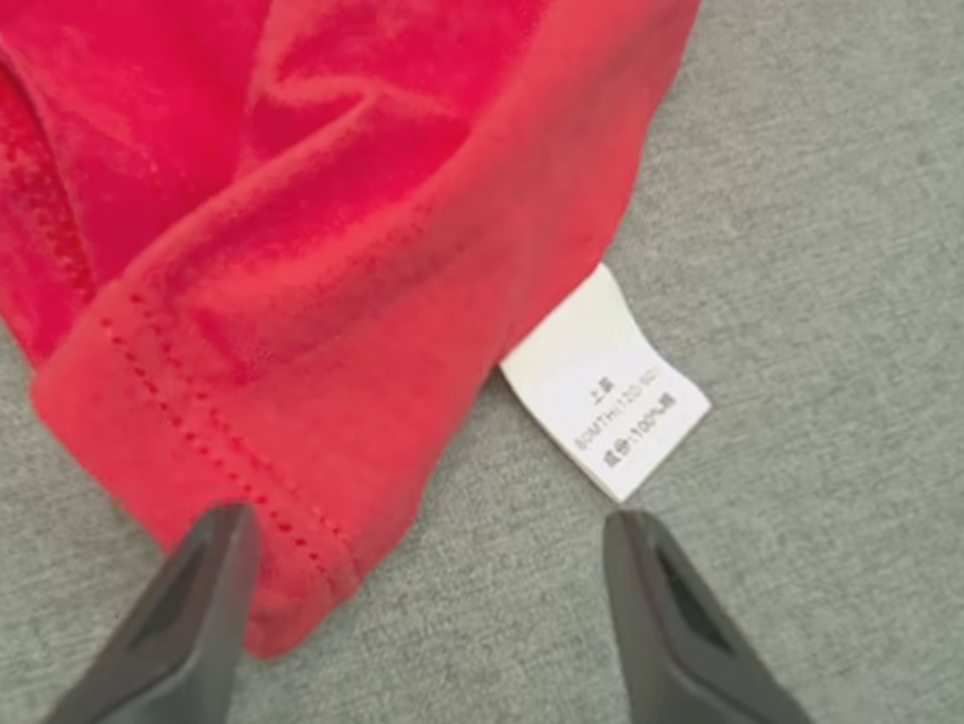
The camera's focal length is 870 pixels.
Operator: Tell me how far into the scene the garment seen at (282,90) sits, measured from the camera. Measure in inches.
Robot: 4.8in, roughly.
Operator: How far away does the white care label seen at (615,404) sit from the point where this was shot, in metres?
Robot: Close to 0.144m.
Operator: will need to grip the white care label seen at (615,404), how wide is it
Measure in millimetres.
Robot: 30mm
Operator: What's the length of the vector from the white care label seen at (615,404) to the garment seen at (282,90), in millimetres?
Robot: Looks like 71mm.
